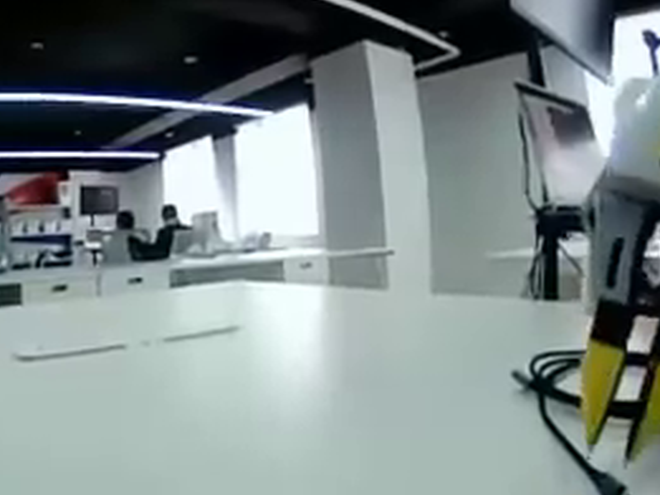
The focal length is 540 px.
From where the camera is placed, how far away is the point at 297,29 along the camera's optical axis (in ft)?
14.95

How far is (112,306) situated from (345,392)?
0.70 metres

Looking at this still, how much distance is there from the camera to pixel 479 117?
5358 mm

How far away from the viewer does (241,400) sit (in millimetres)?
384

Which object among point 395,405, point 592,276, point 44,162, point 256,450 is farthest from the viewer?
point 44,162

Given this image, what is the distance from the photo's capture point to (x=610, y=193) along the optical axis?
0.26 metres

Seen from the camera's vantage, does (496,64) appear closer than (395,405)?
No

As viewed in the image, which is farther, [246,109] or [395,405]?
[246,109]

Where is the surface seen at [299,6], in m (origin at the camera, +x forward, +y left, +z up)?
(4.103, 0.150, 1.980)

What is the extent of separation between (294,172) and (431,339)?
5.47 m

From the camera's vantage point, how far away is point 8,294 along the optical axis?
2220 millimetres

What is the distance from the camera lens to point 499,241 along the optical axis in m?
5.23

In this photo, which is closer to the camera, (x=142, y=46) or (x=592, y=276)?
(x=592, y=276)

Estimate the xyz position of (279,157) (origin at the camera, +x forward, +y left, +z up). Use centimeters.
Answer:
(594.8, 54.8, 100.7)

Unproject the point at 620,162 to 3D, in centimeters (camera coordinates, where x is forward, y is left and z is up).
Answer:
(24.5, -15.4, 4.4)

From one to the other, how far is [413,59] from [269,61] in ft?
4.90

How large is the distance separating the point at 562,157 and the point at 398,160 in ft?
12.75

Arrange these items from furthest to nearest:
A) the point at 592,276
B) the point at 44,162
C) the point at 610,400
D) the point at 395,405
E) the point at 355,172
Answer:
the point at 44,162
the point at 355,172
the point at 395,405
the point at 592,276
the point at 610,400

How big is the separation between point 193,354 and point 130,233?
3.25 metres

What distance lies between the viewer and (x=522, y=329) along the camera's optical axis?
1.985 feet

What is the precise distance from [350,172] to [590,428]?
476.1cm

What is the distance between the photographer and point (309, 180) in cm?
597.8

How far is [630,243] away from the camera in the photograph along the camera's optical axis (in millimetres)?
253
